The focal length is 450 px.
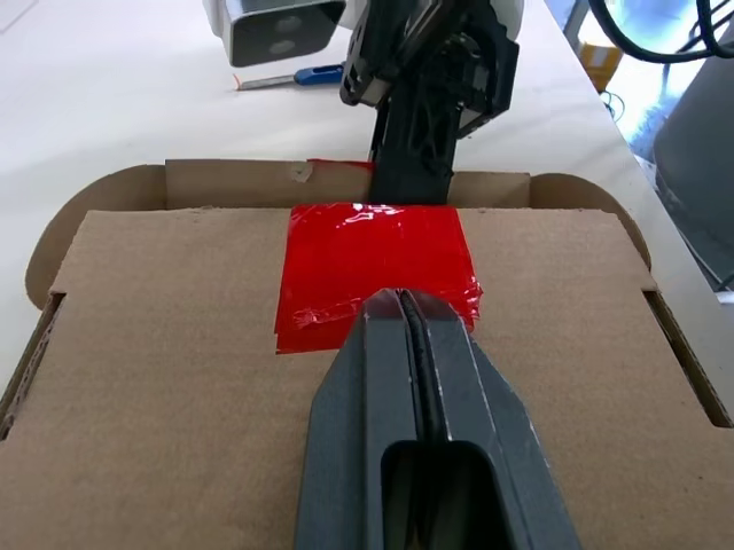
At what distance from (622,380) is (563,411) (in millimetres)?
16

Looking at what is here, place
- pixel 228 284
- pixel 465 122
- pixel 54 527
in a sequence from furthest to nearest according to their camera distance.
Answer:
pixel 465 122, pixel 228 284, pixel 54 527

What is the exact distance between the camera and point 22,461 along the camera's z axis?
0.268 ft

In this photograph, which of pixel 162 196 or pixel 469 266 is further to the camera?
pixel 162 196

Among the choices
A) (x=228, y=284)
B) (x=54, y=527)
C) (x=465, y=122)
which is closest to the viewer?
(x=54, y=527)

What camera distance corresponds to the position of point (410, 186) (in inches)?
5.86

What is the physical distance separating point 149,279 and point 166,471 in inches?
1.87

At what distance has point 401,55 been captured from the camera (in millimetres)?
136

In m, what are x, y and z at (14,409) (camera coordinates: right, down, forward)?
(-0.070, 0.026, 0.088)

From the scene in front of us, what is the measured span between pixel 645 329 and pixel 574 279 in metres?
0.020

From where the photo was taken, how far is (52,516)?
0.251 feet

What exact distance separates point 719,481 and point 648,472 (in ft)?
0.036

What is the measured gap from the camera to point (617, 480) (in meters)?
0.085

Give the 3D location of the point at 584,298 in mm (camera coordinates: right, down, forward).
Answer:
(54, 5, 112)

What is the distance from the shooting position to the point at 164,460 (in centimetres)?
8.3

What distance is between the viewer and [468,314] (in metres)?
0.110

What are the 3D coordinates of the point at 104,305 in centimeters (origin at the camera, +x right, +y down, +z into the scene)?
(-6.1, 0.7, 10.5)

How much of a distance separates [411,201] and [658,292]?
76 millimetres

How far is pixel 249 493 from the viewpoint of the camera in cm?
7.7

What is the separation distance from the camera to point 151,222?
11.8 cm

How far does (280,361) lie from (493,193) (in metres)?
0.107

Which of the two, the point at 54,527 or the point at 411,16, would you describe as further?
the point at 411,16
